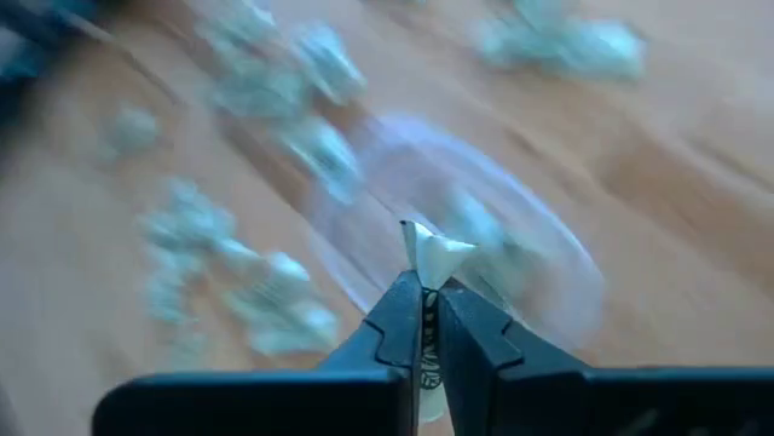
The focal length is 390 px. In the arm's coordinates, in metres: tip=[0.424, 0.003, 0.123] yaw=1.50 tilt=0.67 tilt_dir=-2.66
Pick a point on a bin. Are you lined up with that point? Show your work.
Bin: pixel (496, 273)
Going straight down, the gripper lands at: (496, 291)
Gap right in the picture ≈ 0.001 m
Gap up in the picture ≈ 0.010 m
Picture right, in the arm's axes = (cos(yaw), sin(yaw)) = (cos(1.50), sin(1.50)) = (0.071, 0.997)
Picture up, in the arm's axes = (-sin(yaw), cos(yaw)) = (-0.997, 0.071)
Move = gap right × picture right + gap up × picture up = 0.001 × (0.071, 0.997) + 0.010 × (-0.997, 0.071) = (-0.010, 0.002) m
Goal = tip + move = (0.424, 0.003) + (-0.010, 0.002) = (0.414, 0.005) m
Length of the move = √((-0.010)² + 0.002²) = 0.010 m
Lined up (within 0.02 m)? 0.010 < 0.02, so yes
